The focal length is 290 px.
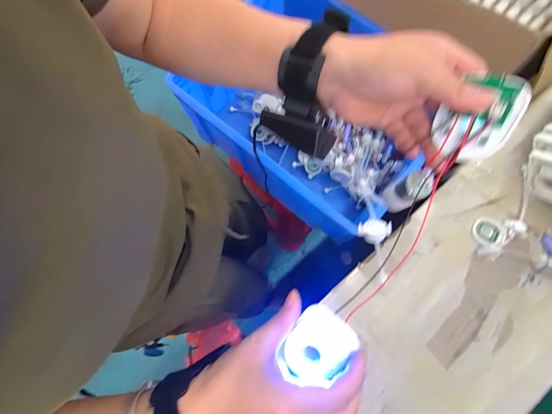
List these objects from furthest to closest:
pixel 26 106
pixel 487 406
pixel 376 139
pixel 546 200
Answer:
pixel 376 139
pixel 546 200
pixel 487 406
pixel 26 106

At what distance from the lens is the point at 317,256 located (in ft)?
1.927

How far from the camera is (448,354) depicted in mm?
499

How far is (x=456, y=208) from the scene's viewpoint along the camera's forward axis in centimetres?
54.5

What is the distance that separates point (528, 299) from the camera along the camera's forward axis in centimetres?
51.5

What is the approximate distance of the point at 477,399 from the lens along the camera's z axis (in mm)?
473

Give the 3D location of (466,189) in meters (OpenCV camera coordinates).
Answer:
(0.360, -0.033, 0.552)

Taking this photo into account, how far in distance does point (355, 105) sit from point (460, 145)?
81 millimetres

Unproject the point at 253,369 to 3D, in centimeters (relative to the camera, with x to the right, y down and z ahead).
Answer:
(-1.7, 12.0, 21.4)

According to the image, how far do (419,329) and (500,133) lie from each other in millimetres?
424

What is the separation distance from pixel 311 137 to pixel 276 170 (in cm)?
34.3

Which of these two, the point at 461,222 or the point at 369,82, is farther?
the point at 461,222

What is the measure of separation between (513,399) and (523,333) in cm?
10.7

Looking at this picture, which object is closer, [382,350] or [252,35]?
[252,35]

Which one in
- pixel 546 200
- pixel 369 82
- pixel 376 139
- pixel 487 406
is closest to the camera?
pixel 369 82

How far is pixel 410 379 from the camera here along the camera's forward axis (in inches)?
19.64

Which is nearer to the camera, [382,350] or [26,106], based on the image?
[26,106]

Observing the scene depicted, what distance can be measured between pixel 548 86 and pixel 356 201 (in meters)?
0.453

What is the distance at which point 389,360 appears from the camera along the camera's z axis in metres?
0.506

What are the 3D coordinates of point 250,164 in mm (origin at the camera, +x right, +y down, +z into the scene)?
(-52, -86, 594)

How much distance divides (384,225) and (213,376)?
0.280m

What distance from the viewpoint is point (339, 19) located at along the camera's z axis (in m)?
0.210

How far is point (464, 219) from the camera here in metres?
0.541
